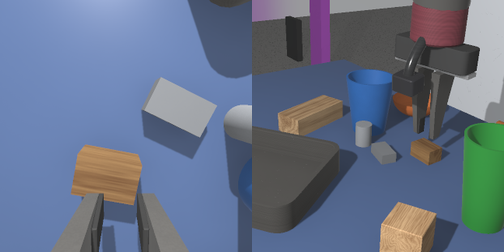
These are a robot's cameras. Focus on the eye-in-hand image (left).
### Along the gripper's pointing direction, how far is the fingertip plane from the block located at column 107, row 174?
Roughly 0.4 inches.

